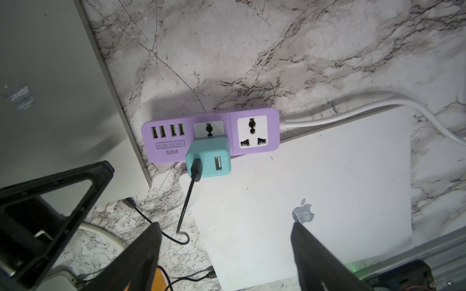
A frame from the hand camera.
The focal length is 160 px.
- the purple power strip at (x=151, y=149) approach-axis distance ahead of gripper (mm): 105
- the purple power strip at (x=151, y=149) left-right relation to gripper: left
